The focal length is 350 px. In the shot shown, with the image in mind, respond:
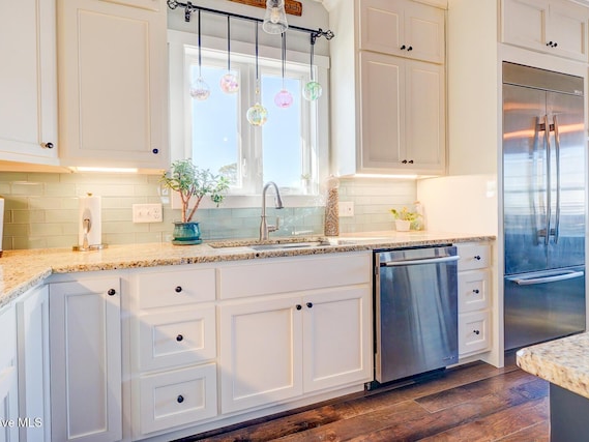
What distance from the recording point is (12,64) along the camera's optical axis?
1442mm

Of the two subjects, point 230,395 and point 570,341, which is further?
point 230,395

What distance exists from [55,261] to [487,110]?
8.79ft

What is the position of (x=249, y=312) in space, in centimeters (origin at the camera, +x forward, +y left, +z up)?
(174, 22, -45)

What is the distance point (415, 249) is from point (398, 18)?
1640 millimetres

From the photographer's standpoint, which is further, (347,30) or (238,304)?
(347,30)

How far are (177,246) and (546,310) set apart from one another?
2.57m

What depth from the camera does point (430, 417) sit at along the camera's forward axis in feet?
6.19

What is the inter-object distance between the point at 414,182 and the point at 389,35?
1.18m

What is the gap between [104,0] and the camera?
176cm

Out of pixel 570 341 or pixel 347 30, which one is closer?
pixel 570 341

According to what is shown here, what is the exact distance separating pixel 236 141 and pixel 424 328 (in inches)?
68.2

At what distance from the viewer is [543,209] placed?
8.37 ft

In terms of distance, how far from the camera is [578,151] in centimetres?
269

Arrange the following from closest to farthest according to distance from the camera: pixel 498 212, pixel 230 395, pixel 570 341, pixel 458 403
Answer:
pixel 570 341 < pixel 230 395 < pixel 458 403 < pixel 498 212

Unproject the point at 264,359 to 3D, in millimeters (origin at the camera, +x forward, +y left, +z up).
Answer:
(1793, 155, -706)

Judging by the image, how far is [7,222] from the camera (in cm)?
184

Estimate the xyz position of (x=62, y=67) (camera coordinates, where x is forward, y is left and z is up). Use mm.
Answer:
(1688, 1139, 751)

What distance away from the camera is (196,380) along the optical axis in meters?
1.65

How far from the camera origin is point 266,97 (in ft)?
8.44

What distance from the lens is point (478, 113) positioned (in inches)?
98.0

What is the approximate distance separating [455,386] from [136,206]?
7.36ft

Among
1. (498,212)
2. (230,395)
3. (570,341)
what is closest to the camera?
(570,341)
